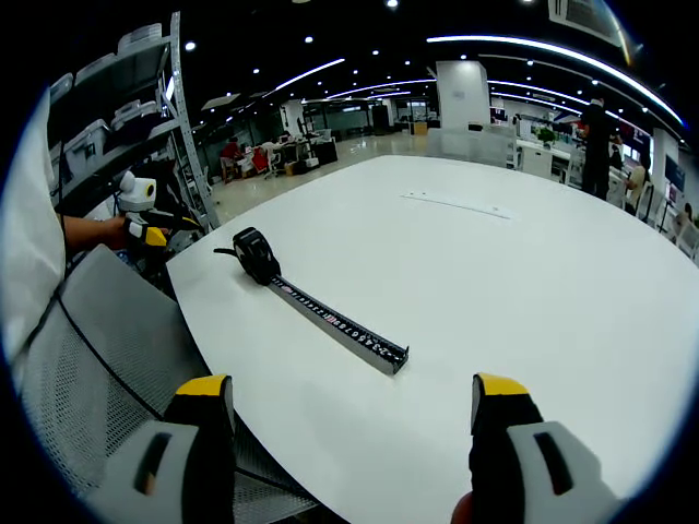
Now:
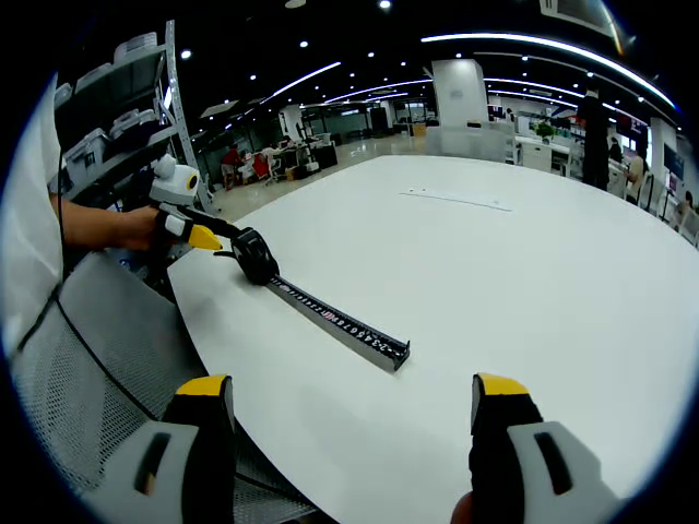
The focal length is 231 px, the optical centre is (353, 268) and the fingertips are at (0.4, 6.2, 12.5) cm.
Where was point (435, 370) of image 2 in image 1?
[432, 375]
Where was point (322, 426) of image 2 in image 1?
[325, 424]
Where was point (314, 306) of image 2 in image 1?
[315, 308]
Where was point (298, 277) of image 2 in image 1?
[299, 279]
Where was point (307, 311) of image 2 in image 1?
[309, 313]
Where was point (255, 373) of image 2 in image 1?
[256, 373]
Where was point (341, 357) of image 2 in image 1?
[341, 359]
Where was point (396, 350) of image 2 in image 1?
[396, 355]
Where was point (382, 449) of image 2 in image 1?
[383, 448]
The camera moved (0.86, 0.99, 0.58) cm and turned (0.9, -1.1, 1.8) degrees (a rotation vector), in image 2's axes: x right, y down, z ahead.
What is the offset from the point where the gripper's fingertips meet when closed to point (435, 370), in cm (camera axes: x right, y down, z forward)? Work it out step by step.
Match in image 1: (432, 375)
Lens distortion: too large to triangulate
Estimated depth: about 19.3 cm
Right of the camera: about 7.7 cm
Down from the camera: about 9.6 cm
From the fingertips = (right, down, depth) - fingertips = (7.7, 9.6, 19.3) - (0.4, 6.2, 12.5) = (7.3, 3.4, 6.8) cm
Would closing now pinch that exact spot? no
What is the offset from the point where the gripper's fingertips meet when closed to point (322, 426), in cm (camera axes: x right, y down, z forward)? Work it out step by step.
Match in image 1: (325, 424)
Lens distortion: too large to triangulate
Estimated depth: about 16.7 cm
Right of the camera: about -2.7 cm
Down from the camera: about 13.8 cm
From the fingertips = (right, down, depth) - fingertips = (-2.7, 13.8, 16.7) - (0.4, 6.2, 12.5) = (-3.1, 7.6, 4.2) cm
Would closing now pinch that exact spot? no
